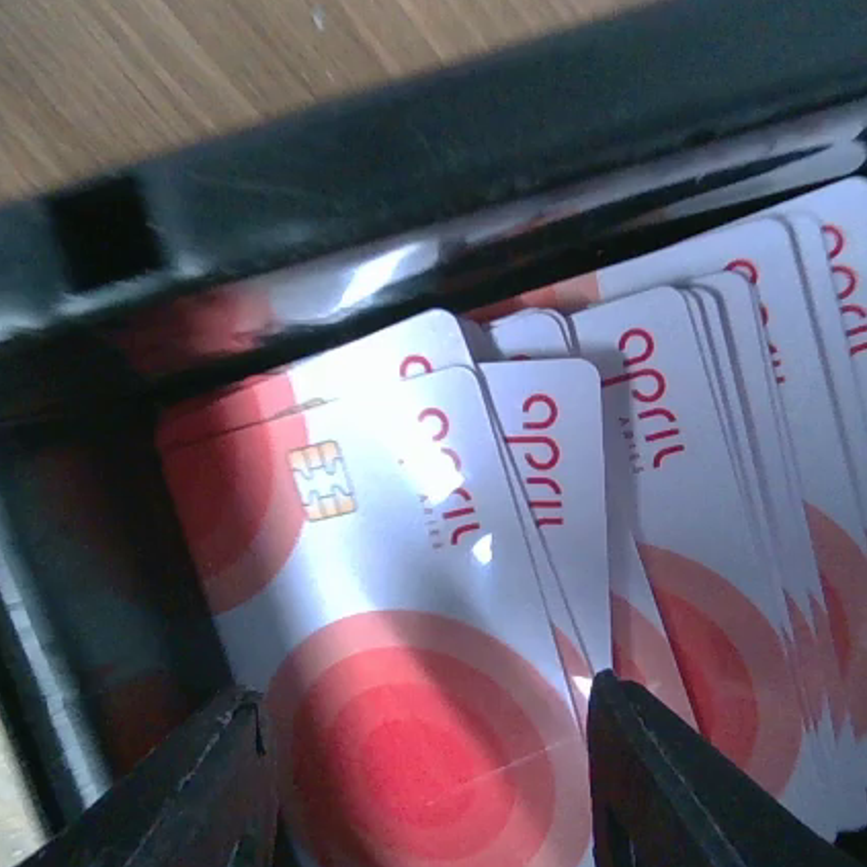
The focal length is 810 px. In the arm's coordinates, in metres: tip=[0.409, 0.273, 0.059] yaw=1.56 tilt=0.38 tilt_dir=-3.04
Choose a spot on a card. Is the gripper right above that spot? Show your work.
Card: at (372, 585)
Where the gripper would land: (437, 662)
Gap right in the picture ≈ -0.009 m
Gap up in the picture ≈ 0.012 m
Picture right, in the arm's axes = (cos(yaw), sin(yaw)) = (cos(1.56), sin(1.56)) = (0.011, 1.000)
Picture up, in the arm's axes = (-sin(yaw), cos(yaw)) = (-1.000, 0.011)
Move = gap right · picture right + gap up · picture up = -0.009 · (0.011, 1.000) + 0.012 · (-1.000, 0.011) = (-0.012, -0.009) m
New position = tip + move = (0.409, 0.273) + (-0.012, -0.009) = (0.397, 0.264) m
Length of the move = √((-0.012)² + (-0.009)²) = 0.015 m
Lined up (within 0.02 m)? 0.015 < 0.02, so yes
